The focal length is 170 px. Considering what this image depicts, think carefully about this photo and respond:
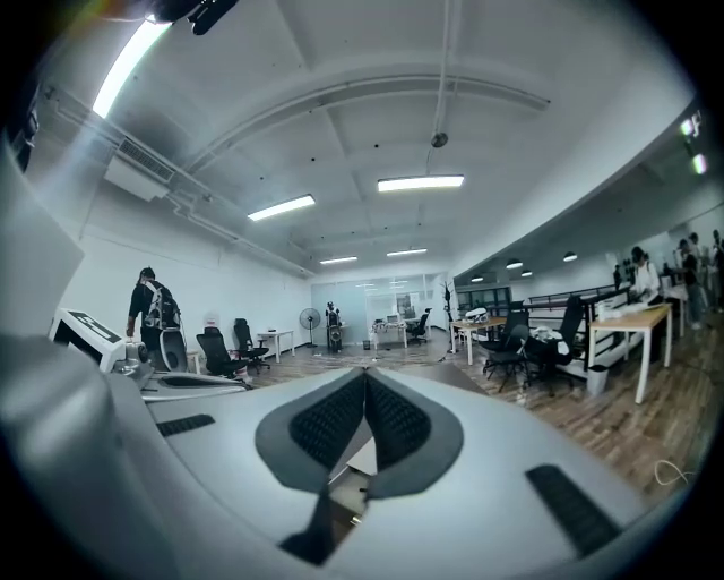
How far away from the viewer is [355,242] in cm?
545.1

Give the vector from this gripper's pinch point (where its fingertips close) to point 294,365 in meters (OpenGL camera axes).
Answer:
(-1.558, -1.752, -3.448)

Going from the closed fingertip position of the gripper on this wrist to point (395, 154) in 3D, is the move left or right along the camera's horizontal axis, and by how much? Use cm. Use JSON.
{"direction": "right", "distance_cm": 53.0}

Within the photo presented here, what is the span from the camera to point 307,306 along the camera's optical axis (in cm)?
618.3

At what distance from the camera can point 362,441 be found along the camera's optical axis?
17.25 inches

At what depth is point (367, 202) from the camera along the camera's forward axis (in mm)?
3627

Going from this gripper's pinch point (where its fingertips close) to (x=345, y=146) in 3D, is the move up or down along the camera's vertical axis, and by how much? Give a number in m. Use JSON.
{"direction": "up", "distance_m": 2.170}

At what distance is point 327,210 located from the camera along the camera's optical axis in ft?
12.548

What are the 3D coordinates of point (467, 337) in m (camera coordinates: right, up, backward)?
(1.858, -0.898, -2.693)

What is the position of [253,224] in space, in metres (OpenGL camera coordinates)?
(-2.722, 1.537, -3.705)

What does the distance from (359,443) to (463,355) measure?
3744 millimetres

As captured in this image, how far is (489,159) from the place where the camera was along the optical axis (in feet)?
6.981

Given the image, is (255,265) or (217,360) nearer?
(217,360)

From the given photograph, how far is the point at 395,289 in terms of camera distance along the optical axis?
5.668 meters

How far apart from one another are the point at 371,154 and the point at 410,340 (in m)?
5.138

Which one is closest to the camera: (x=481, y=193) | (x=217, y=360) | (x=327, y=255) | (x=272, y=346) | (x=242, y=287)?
(x=217, y=360)

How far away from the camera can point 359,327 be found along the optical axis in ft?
18.696

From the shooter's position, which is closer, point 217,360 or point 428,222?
point 217,360

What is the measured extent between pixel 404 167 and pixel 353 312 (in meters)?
4.491

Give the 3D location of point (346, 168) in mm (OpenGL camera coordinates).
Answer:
(-282, 2035, -2592)

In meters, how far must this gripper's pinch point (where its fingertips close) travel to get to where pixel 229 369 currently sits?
2.937

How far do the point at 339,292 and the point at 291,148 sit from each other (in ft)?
14.894

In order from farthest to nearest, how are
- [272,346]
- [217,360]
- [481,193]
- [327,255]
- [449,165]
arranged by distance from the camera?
[327,255] > [272,346] > [481,193] > [449,165] > [217,360]

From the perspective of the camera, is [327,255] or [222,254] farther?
[327,255]

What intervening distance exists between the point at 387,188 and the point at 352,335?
4745 millimetres

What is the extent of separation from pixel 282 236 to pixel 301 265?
59.76 inches

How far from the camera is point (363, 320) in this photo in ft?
18.713
